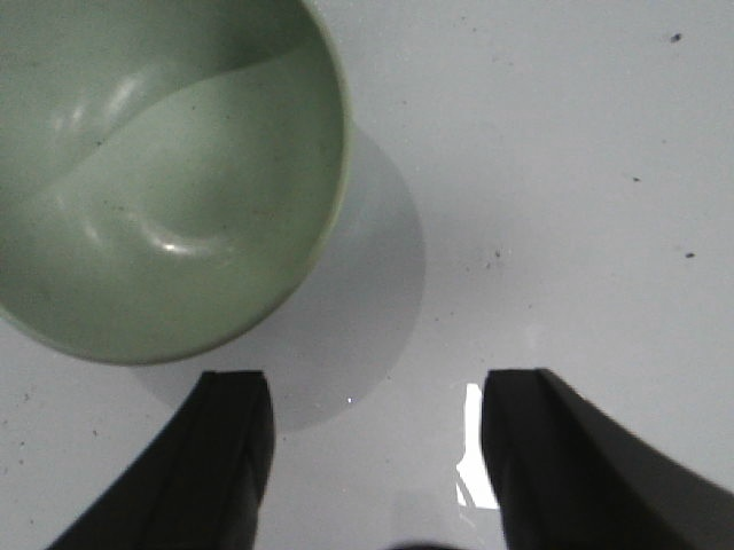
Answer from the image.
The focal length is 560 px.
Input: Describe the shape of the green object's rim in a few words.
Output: round and curved
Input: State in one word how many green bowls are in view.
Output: one
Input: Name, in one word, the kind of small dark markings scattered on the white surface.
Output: specks
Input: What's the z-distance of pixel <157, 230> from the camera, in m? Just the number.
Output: 0.23
